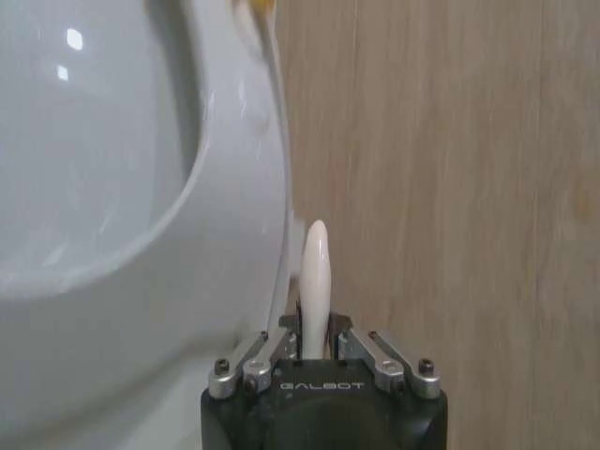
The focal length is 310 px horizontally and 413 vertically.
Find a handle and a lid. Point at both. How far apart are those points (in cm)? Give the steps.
Handle: at (317, 271), depth ≈ 20.7 cm
Lid: at (141, 188), depth ≈ 24.8 cm
Gap in the image plane ≈ 14.8 cm
Depth gap = 24.8 − 20.7 = 4.1 cm
Total distance = √(gap in the image plane² + depth gap²) = √(14.8² + 4.1²) = 15.4 cm
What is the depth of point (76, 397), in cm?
17.7
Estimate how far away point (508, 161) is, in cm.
42.6
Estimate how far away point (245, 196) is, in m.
0.256
